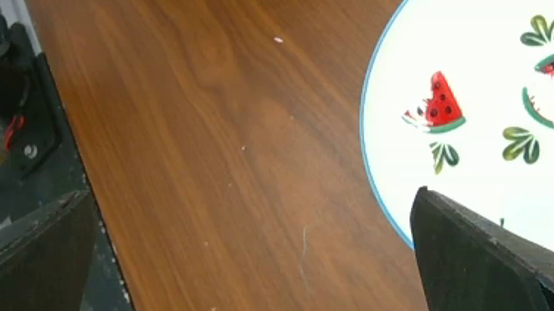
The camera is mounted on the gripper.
Approach-axis distance from fingertips to the watermelon-patterned plate seen at column 537, row 90, please. In centimeters, please. 12.1 cm
how far sideways is the watermelon-patterned plate seen at column 537, row 90 from the tool tip
In centimeters, please. Right 14.3 cm
